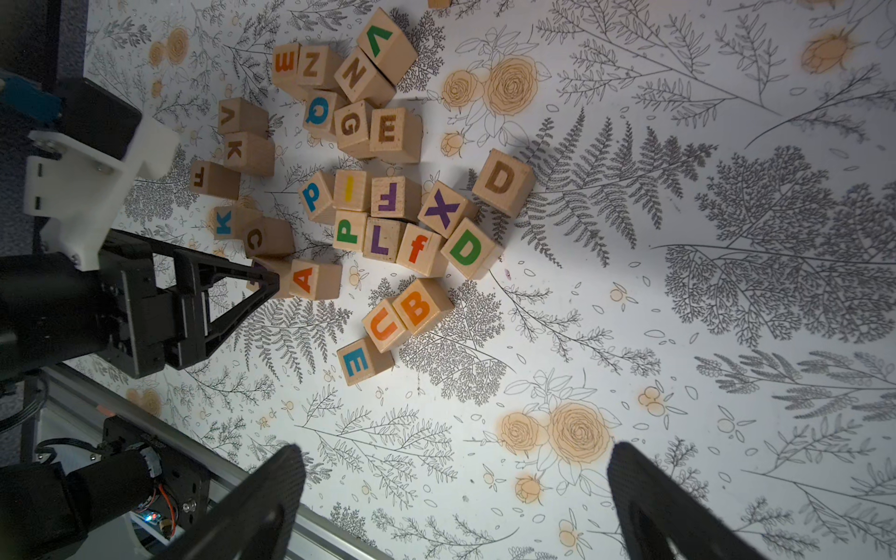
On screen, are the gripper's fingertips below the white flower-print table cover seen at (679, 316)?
Yes.

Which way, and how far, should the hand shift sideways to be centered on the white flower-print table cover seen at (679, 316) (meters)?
0.142 m to the right.

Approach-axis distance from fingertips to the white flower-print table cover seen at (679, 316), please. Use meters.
It's 0.107 m.

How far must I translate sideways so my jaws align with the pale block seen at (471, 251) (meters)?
That's 0.011 m to the right.

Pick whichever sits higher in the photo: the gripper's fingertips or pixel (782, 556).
In the photo, the gripper's fingertips appear higher than pixel (782, 556).

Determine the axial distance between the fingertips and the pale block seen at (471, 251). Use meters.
About 0.138 m along the axis.

